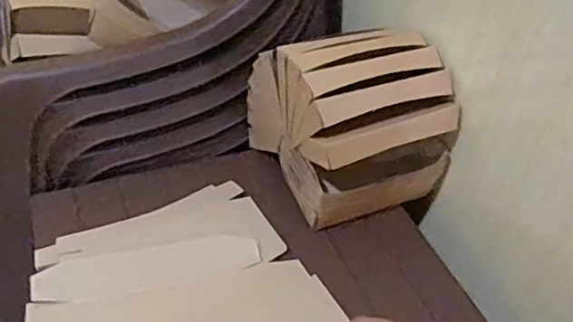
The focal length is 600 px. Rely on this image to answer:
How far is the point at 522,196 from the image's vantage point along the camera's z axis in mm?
649

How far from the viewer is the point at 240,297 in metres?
0.655

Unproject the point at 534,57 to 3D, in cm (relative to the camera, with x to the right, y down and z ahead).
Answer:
(25.3, -10.6, 61.0)

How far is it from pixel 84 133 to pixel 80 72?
8.0 cm

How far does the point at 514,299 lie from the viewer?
2.254 ft

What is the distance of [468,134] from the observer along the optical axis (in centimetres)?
71.4

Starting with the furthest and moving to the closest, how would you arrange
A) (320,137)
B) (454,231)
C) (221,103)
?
(221,103) > (454,231) > (320,137)

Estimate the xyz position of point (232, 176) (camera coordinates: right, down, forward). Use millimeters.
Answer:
(-73, 21, 809)

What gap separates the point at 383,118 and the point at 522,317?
0.278 meters

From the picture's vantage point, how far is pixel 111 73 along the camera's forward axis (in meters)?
0.794

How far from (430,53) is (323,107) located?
15.6 cm

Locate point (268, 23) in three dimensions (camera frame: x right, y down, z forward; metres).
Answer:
(-0.024, -0.187, 0.815)

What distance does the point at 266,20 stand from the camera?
81.3cm

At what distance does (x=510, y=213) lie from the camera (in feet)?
2.195

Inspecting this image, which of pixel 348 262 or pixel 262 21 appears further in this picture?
pixel 262 21

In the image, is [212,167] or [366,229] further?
[212,167]

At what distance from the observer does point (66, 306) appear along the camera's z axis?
2.038ft

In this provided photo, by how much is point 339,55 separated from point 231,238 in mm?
248

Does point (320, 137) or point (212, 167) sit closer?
point (320, 137)

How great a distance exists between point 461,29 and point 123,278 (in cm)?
48.0

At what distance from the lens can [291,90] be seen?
2.254ft

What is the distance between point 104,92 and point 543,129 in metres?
0.541

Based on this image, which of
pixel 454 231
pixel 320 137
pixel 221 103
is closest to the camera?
pixel 320 137
